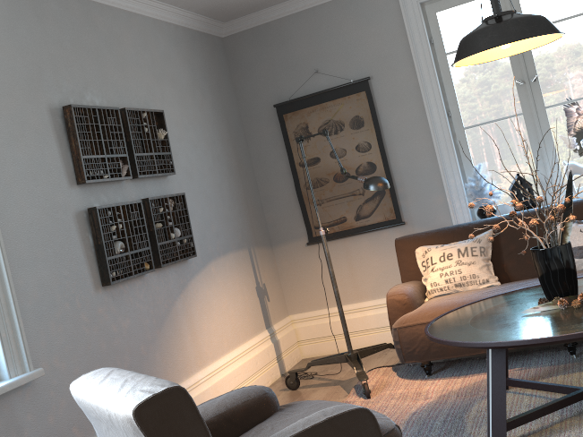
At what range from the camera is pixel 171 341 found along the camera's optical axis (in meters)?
4.61

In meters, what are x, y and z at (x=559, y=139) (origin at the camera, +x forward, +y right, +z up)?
(5.65, 1.87, 0.55)

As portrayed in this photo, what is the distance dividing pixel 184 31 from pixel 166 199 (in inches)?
61.2

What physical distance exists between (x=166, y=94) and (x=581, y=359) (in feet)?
9.84

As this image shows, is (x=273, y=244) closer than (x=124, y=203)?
No

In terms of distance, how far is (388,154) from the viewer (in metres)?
6.00

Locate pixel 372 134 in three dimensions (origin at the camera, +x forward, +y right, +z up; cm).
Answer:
(599, 60, 63)

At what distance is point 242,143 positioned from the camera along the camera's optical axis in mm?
6261

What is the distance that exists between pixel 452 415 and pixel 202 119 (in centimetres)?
281

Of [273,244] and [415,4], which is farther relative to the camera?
[273,244]

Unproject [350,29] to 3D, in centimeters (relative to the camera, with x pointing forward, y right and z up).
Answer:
(601, 44, 142)

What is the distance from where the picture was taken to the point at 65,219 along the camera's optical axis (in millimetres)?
3907

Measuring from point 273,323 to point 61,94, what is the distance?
8.75 feet

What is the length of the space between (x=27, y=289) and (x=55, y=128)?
907mm

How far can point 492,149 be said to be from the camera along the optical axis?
580cm

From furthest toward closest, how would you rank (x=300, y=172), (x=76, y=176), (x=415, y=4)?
1. (x=300, y=172)
2. (x=415, y=4)
3. (x=76, y=176)

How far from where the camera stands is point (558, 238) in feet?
12.0

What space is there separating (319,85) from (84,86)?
2.28m

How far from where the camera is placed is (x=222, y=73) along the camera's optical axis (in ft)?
20.3

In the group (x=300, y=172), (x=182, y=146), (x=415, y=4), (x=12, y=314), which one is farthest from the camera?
(x=300, y=172)

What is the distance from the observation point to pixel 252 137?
6.35 meters

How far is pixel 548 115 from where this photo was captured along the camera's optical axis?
5.66 meters

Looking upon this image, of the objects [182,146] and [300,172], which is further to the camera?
[300,172]
